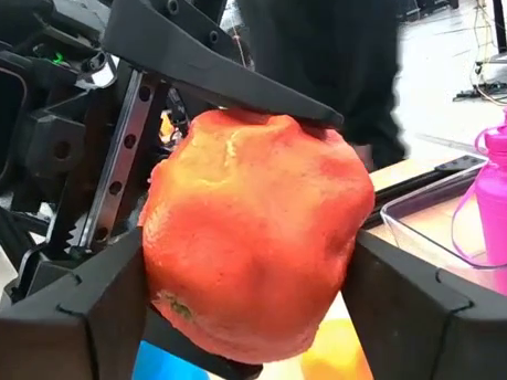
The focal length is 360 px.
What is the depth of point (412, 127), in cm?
314.2
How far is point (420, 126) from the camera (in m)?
3.099
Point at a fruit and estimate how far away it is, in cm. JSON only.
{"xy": [260, 204], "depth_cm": 8.2}
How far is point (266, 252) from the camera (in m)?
0.079
